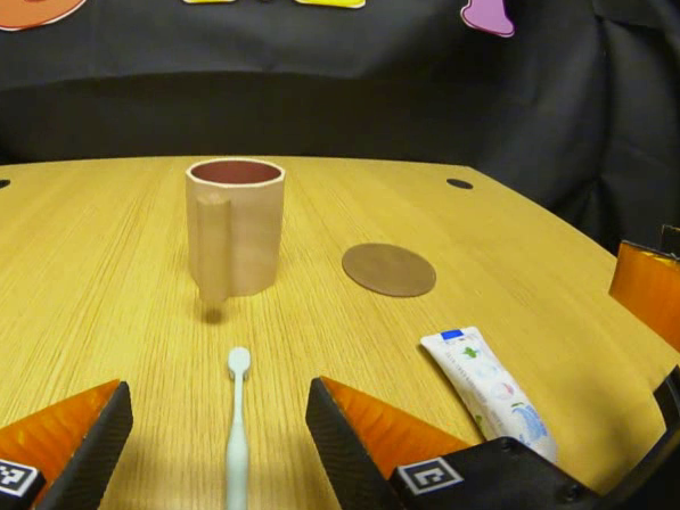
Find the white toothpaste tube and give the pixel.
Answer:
(488,389)

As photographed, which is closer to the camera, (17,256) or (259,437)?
(259,437)

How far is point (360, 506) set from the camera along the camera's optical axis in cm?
9.1

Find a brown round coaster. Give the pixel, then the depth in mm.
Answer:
[388,269], 349 mm

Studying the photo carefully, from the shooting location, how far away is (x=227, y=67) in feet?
1.693

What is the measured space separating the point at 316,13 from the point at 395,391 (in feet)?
2.135

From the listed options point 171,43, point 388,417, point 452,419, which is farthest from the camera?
point 171,43

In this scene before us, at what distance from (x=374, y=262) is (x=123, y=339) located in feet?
0.778

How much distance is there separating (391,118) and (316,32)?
23.0cm

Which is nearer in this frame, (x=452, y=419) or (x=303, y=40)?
(x=452, y=419)

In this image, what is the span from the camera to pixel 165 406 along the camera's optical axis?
0.171m

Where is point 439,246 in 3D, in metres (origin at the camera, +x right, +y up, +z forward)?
(0.117, 0.010, 0.414)

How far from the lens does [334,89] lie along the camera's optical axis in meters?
0.594

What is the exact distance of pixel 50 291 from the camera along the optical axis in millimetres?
223

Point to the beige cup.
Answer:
(235, 225)

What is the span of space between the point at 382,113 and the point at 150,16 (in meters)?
0.463

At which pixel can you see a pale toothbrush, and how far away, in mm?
(236, 474), 145 mm

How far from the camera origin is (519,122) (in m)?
0.718

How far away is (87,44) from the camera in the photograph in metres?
0.410

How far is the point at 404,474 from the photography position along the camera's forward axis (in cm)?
8.4

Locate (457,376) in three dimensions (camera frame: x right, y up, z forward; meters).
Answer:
(0.084, -0.089, 0.224)
